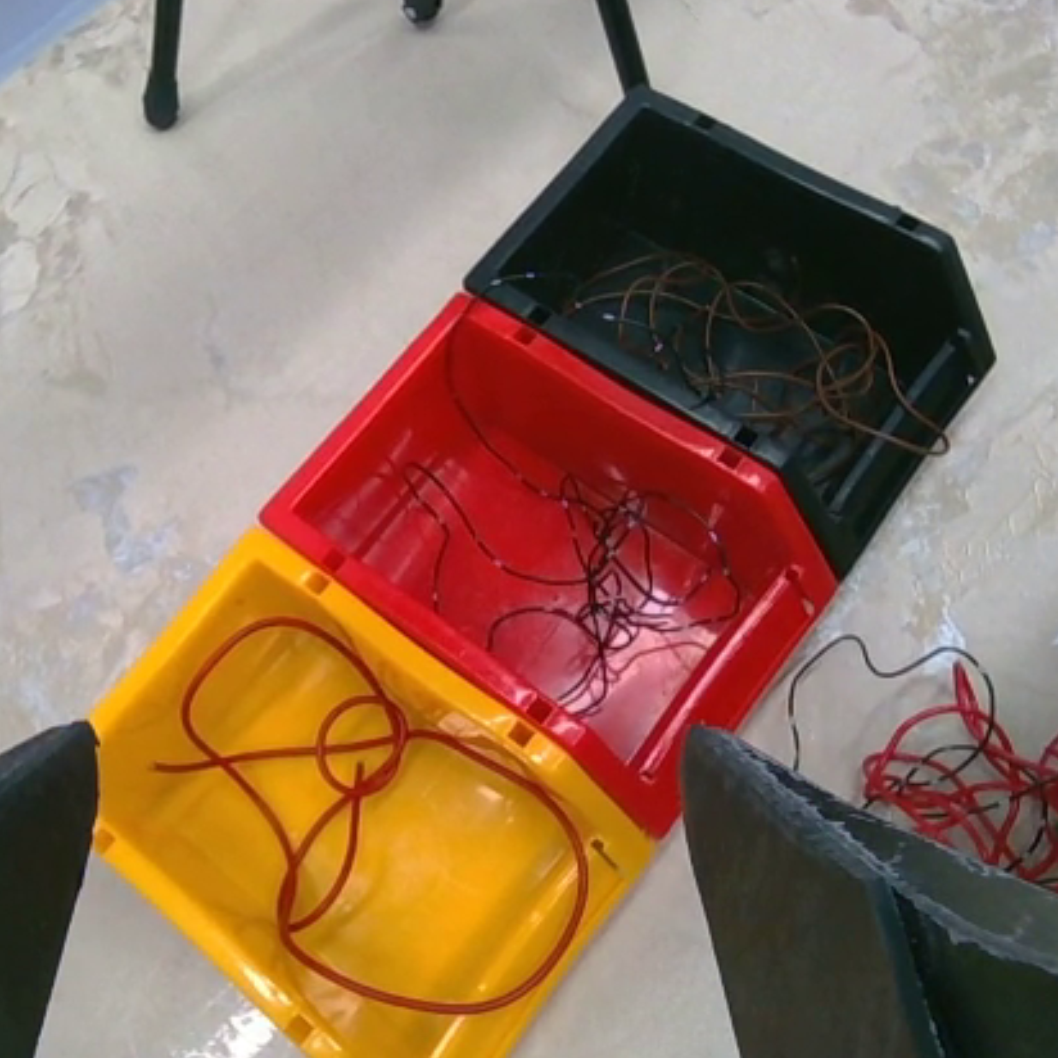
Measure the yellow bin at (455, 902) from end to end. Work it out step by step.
True size ≈ 17.9 cm
Endpoints: (125, 677), (551, 987)
Size in pixels = √((551 − 125)² + (987 − 677)²) = 527 px
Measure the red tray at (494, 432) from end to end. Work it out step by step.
True size ≈ 18.2 cm
Endpoints: (376, 385), (761, 693)
Size in pixels = √((761 − 376)² + (693 − 385)²) = 493 px
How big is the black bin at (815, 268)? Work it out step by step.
True size ≈ 18.5 cm
Endpoints: (574, 159), (944, 444)
Size in pixels = √((944 − 574)² + (444 − 159)²) = 467 px
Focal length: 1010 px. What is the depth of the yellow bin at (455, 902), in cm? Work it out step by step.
Depth = focal length × true size ÷ size in pixels = 1010 × 17.9 ÷ 527 = 34.3 cm
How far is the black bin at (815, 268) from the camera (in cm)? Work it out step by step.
Depth = focal length × true size ÷ size in pixels = 1010 × 18.5 ÷ 467 = 40.0 cm
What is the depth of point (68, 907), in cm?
13.5
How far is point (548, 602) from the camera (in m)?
0.418
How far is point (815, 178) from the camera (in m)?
0.386
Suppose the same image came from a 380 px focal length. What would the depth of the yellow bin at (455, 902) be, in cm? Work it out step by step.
Depth = focal length × true size ÷ size in pixels = 380 × 17.9 ÷ 527 = 12.9 cm
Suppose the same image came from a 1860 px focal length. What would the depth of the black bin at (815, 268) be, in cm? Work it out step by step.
Depth = focal length × true size ÷ size in pixels = 1860 × 18.5 ÷ 467 = 73.7 cm
